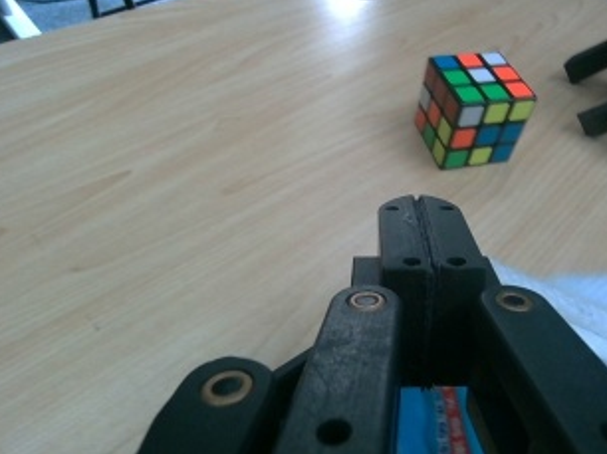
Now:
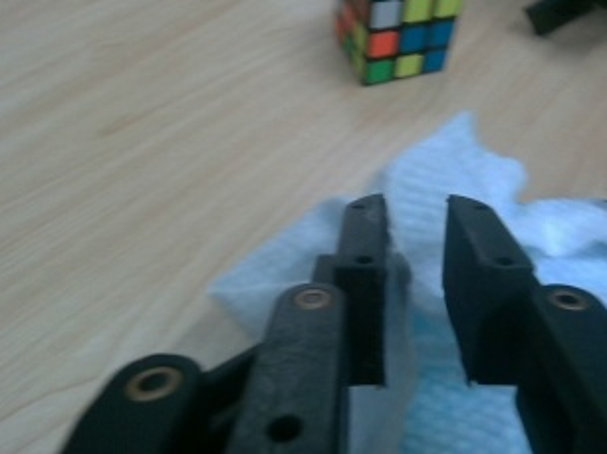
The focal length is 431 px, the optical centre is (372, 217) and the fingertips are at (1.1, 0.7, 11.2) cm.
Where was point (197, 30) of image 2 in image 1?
[300, 111]
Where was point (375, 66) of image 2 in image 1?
[453, 154]
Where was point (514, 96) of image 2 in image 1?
[569, 188]
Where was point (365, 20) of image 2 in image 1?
[451, 119]
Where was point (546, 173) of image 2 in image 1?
[601, 258]
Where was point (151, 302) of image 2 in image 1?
[266, 341]
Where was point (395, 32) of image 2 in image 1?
[474, 130]
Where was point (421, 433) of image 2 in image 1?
out of view
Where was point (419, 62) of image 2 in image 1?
[489, 153]
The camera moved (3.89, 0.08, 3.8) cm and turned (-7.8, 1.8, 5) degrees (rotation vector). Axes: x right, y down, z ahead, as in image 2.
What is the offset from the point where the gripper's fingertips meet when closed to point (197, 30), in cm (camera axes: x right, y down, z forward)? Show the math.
In image 1: (300, 111)
Lens distortion: small
With the camera's turn undone = (300, 111) rotated by (7.8, -1.8, -5) degrees = (270, 53)
Parallax in x = 270 − 197 = 73 px
Pixels from centre = 270 − 372 = -102 px
Depth = (focal length × move right − pixels from centre × move ahead) / parallax = (431 × 3.89 − (-102) × 3.8) / 73 = (1676.59 − (-387.6)) / 73 = 2064.19 / 73 = 28.3 cm
Right of the camera ≈ -11.7 cm
Down from the camera ≈ -12.4 cm
Offset = (right, down, depth) − fingertips = (-11.7, -12.4, 28.3) − (1.1, 0.7, 11.2) = (-12.8, -13.1, 17.1) cm
Between the fingers? no
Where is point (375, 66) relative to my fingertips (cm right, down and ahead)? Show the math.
In image 1: (453, 154)
Lens distortion: small
With the camera's turn undone = (453, 154) rotated by (7.8, -1.8, -5) degrees = (433, 87)
Parallax in x = 433 − 375 = 58 px
Pixels from centre = 433 − 372 = 61 px
Depth = (focal length × move right − pixels from centre × move ahead) / parallax = (431 × 3.89 − 61 × 3.8) / 58 = (1676.59 − 231.8) / 58 = 1444.79 / 58 = 24.9 cm
Right of the camera = (x − centre x) × depth / focal length = (375 − 372) × 24.9 / 431 = 0.2 cm
Down from the camera = (y − centre y) × depth / focal length = (66 − 217) × 24.9 / 431 = -8.7 cm
Offset = (right, down, depth) − fingertips = (0.2, -8.7, 24.9) − (1.1, 0.7, 11.2) = (-0.9, -9.4, 13.7) cm
Between the fingers? no
